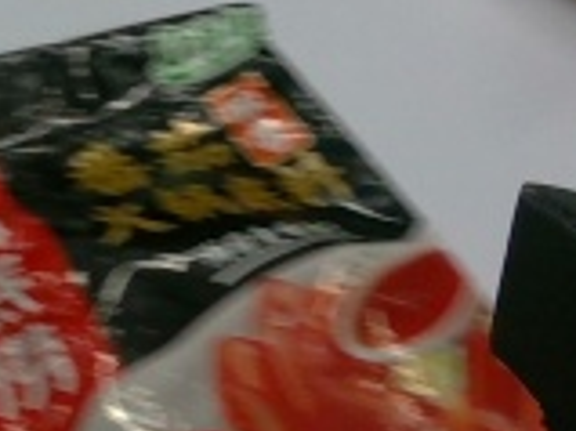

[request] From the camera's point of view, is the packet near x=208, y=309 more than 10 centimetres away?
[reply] yes
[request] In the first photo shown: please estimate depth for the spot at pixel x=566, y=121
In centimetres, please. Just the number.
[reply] 31.5
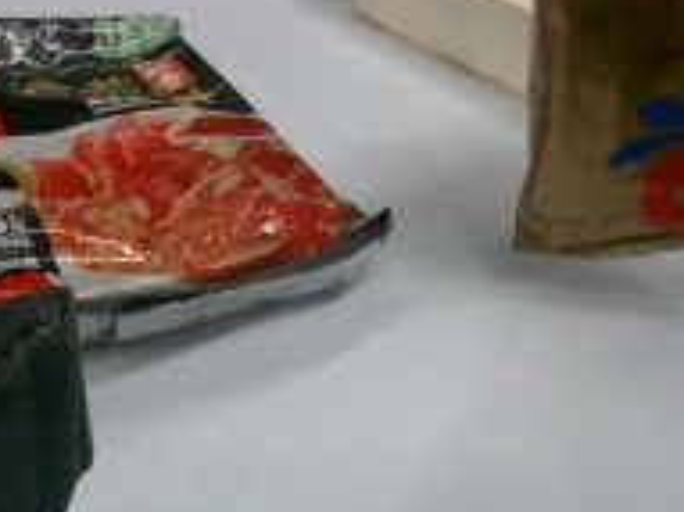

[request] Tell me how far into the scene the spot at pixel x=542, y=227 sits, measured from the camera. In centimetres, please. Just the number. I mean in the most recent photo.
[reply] 28.1
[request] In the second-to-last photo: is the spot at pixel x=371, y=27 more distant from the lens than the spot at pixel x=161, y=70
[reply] yes
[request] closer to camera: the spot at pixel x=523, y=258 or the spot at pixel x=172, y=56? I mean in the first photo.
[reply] spot at pixel x=523, y=258
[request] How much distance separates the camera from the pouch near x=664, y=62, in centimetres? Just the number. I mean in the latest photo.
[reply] 24.2
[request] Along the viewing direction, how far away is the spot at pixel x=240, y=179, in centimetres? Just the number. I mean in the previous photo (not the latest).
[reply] 22.1
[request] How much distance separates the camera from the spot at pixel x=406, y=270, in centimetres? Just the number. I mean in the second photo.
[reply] 29.4
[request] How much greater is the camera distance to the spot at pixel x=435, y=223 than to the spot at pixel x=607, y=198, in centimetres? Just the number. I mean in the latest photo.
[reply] 5.5
